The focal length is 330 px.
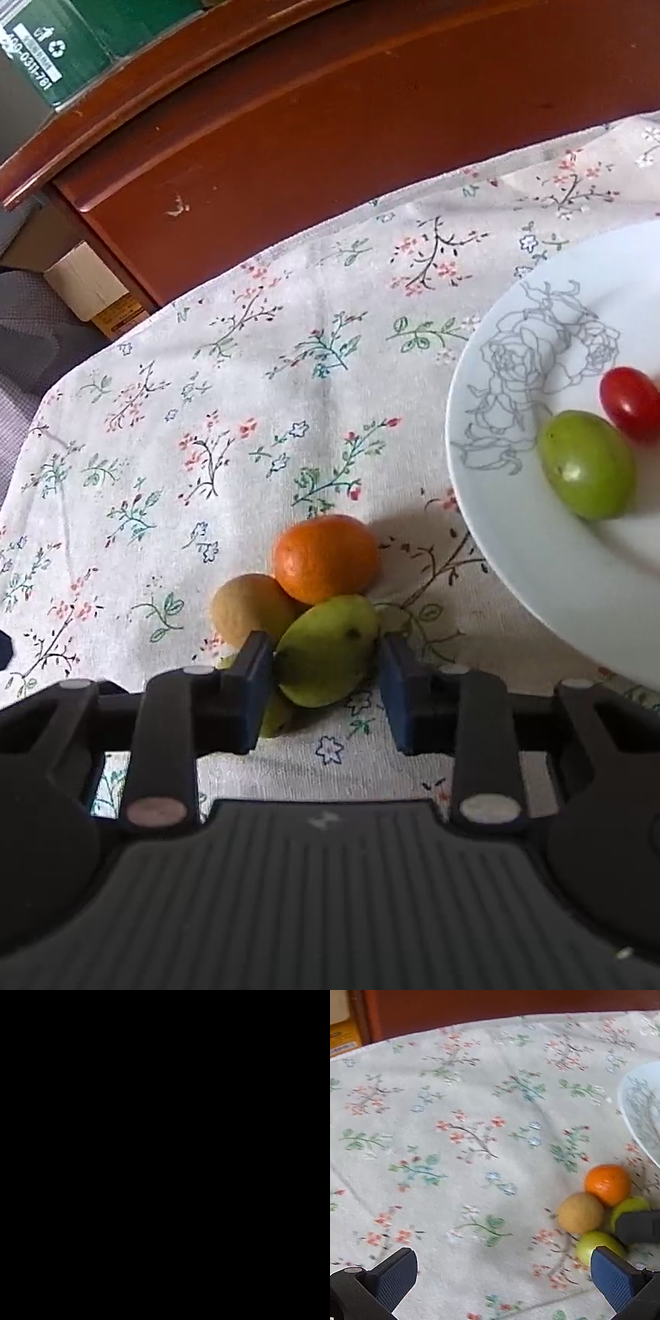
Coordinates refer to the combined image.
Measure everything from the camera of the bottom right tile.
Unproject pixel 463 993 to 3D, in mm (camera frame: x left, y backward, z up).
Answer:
(34, -323, 171)

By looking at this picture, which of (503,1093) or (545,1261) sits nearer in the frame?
(545,1261)

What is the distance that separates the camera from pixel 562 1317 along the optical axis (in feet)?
0.570

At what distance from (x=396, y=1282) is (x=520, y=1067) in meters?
0.258

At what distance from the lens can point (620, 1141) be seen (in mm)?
268

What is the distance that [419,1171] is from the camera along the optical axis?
0.239m

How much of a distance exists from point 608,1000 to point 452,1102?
0.259 meters

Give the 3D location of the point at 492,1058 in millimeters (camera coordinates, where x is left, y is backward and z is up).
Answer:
(3, -330, 98)

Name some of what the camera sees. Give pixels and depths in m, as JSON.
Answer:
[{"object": "plate", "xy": [646, 1096], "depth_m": 0.296}]

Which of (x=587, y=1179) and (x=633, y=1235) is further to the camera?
(x=587, y=1179)

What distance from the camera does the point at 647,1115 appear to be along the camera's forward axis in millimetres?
276

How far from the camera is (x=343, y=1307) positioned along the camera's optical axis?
0.075m

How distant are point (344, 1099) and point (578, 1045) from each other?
248 mm

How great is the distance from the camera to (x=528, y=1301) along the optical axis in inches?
7.08

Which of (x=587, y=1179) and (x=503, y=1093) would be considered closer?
(x=587, y=1179)

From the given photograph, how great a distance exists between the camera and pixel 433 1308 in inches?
6.87

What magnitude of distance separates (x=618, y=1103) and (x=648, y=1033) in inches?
6.62

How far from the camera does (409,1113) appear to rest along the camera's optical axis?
0.277 m
